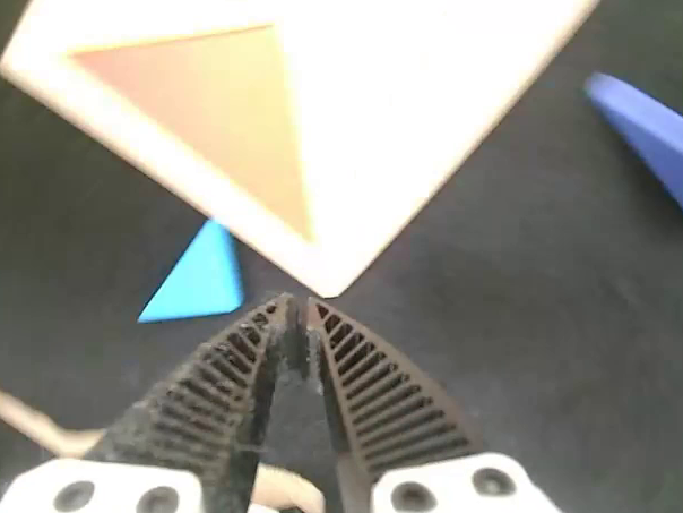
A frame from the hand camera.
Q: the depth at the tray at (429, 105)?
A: Depth: 163 mm.
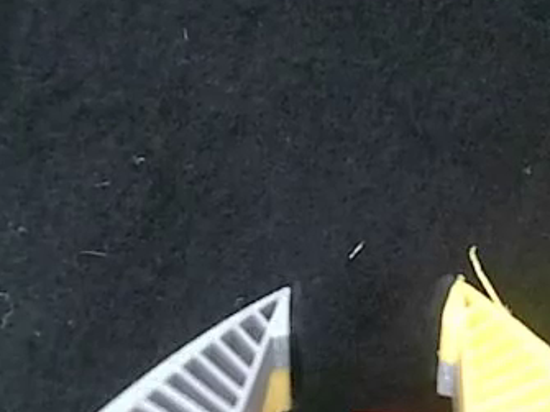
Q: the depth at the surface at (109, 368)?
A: Depth: 143 mm.
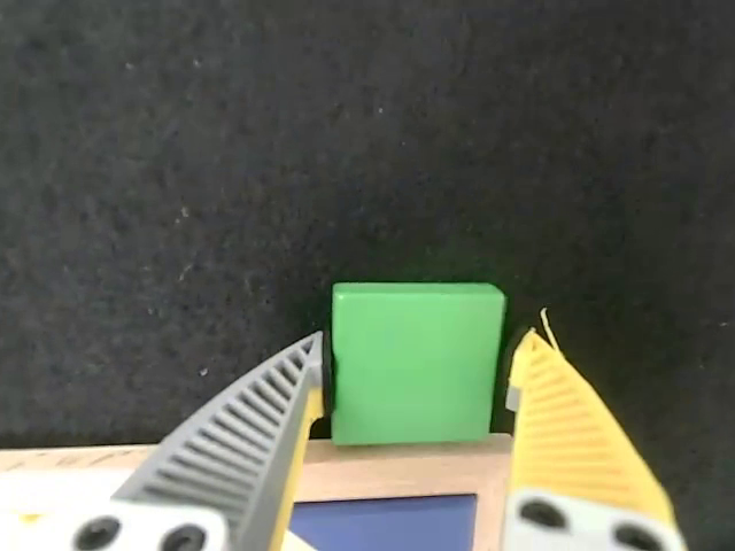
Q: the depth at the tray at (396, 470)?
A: Depth: 125 mm.
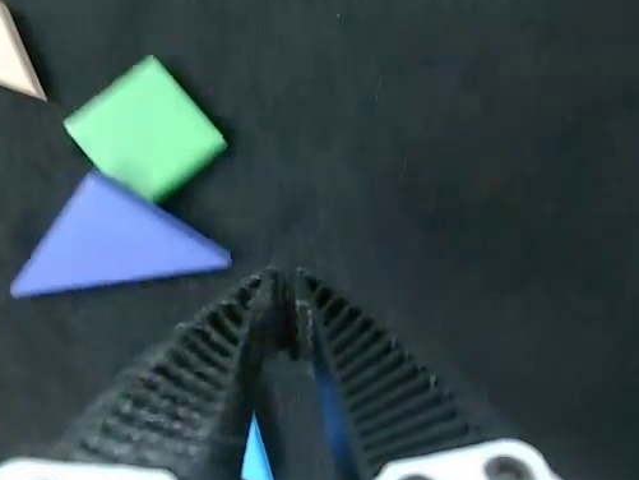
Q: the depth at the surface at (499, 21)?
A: Depth: 188 mm.
